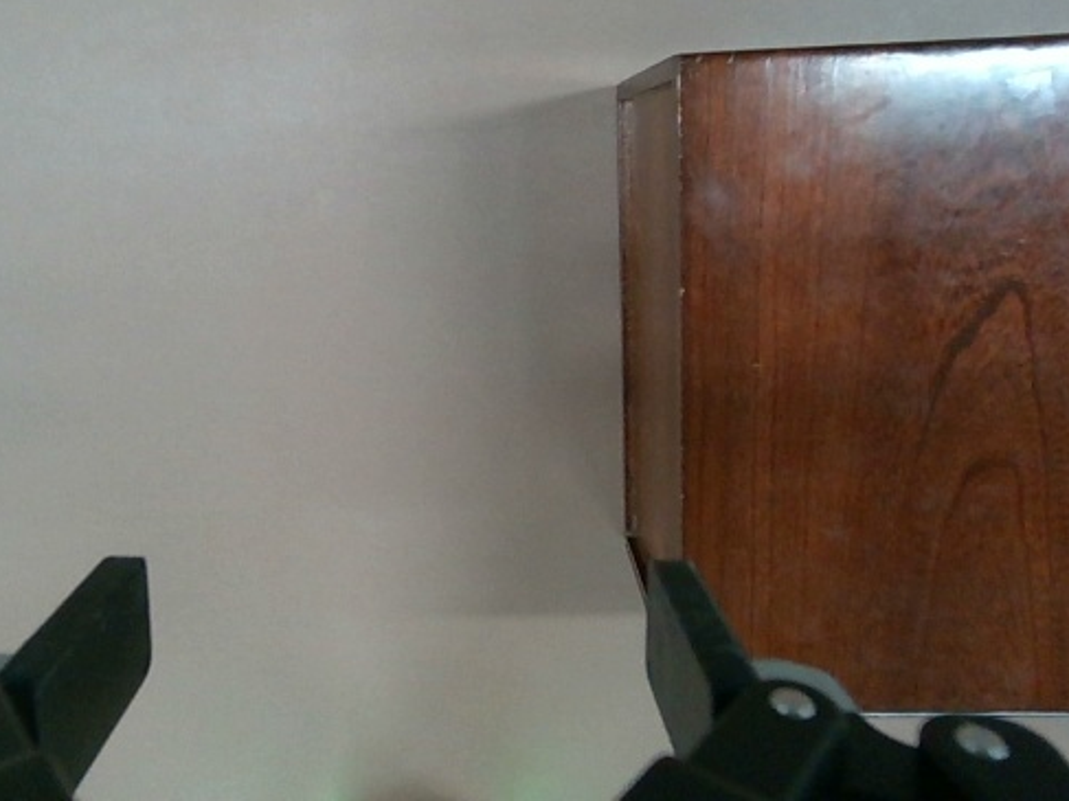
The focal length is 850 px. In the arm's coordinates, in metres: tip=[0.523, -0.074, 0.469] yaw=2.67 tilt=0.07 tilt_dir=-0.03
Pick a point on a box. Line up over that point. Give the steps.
Box: pixel (905, 365)
Where the gripper would land: (477, 291)
Gap right in the image ~ 0.216 m
Gap up in the image ~ -0.012 m
Image right, in the arm's axes = (cos(yaw), sin(yaw)) = (cos(2.67), sin(2.67)) = (-0.891, 0.454)
Image up, in the arm's axes = (-sin(yaw), cos(yaw)) = (-0.454, -0.891)
Move = gap right * image right + gap up * image up = 0.216 * (-0.891, 0.454) + (-0.012) * (-0.454, -0.891) = (-0.187, 0.109) m
Goal = tip + move = (0.523, -0.074) + (-0.187, 0.109) = (0.336, 0.035) m
Length of the move = sqrt((-0.187)**2 + 0.109**2) = 0.216 m
Already lined up (within 0.02 m)? 0.216 >= 0.02, so no
